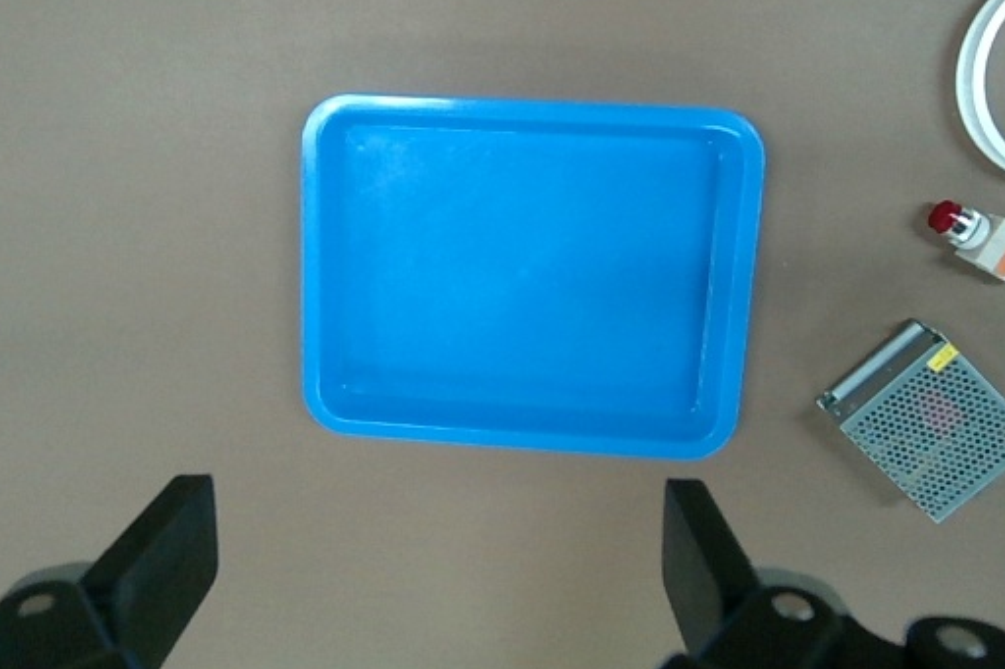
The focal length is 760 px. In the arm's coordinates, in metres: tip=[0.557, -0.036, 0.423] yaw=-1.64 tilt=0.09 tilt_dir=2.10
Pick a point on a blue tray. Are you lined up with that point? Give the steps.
Blue tray: at (527, 269)
Going straight down, the gripper lands at: (513, 238)
Gap right in the image ≈ 0.010 m
Gap up in the image ≈ -0.024 m
Image right, in the arm's axes = (cos(yaw), sin(yaw)) = (cos(-1.64), sin(-1.64)) = (-0.069, -0.998)
Image up, in the arm's axes = (-sin(yaw), cos(yaw)) = (0.998, -0.069)
Move = gap right * image right + gap up * image up = 0.010 * (-0.069, -0.998) + (-0.024) * (0.998, -0.069) = (-0.025, -0.008) m
Target = tip + move = (0.557, -0.036) + (-0.025, -0.008) = (0.532, -0.044) m
Distance to move = sqrt((-0.025)^2 + (-0.008)^2) = 0.026 m
Lined up (within 0.02 m)? 0.026 >= 0.02, so no
